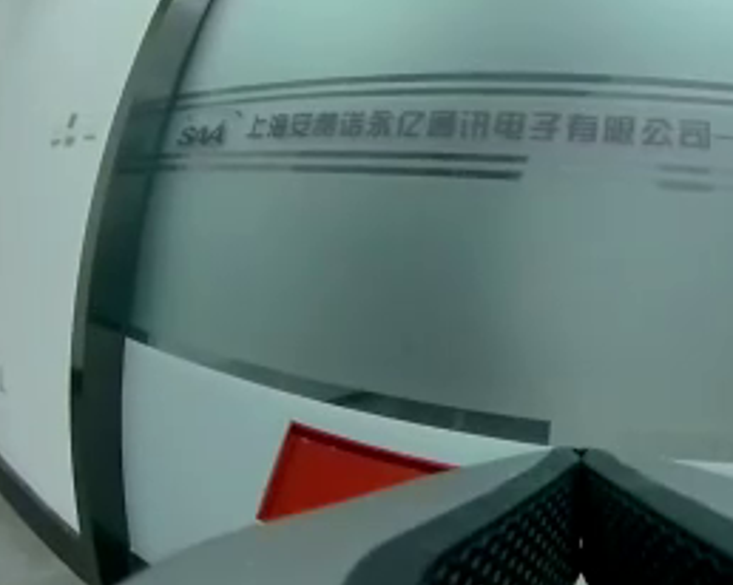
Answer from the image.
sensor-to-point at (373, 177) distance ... 84.5 centimeters
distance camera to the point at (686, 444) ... 52.4 centimeters
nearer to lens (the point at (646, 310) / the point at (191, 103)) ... the point at (646, 310)
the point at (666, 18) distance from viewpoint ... 55.3 centimeters
